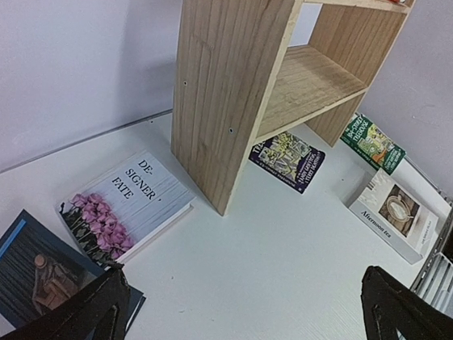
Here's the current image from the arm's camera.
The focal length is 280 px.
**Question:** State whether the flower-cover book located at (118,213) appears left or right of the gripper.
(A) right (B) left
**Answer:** B

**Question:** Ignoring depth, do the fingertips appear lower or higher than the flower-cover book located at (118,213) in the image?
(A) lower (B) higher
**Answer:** A

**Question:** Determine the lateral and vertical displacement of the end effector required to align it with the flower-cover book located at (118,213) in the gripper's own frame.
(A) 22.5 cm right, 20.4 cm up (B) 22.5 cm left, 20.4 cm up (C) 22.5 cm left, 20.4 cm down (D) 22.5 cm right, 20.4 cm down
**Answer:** C

